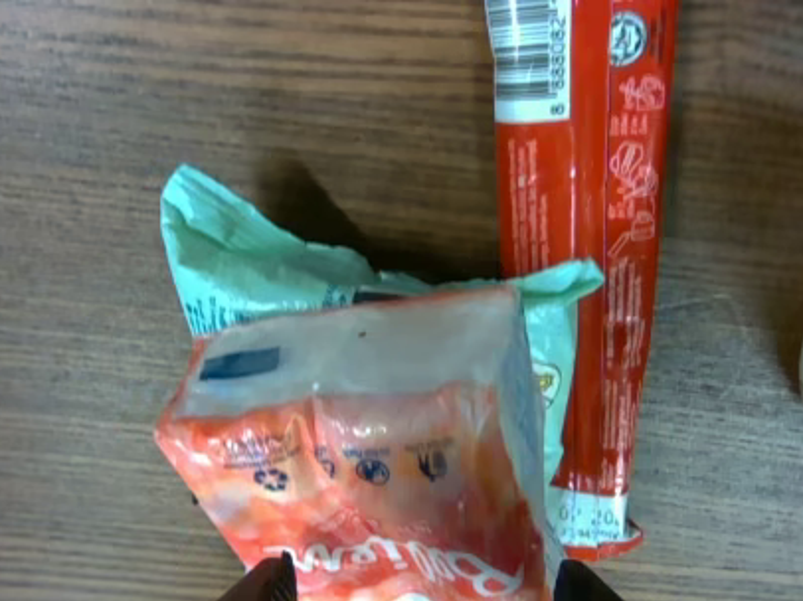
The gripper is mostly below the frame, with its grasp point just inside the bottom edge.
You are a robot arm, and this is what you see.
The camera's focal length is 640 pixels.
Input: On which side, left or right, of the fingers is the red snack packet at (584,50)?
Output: right
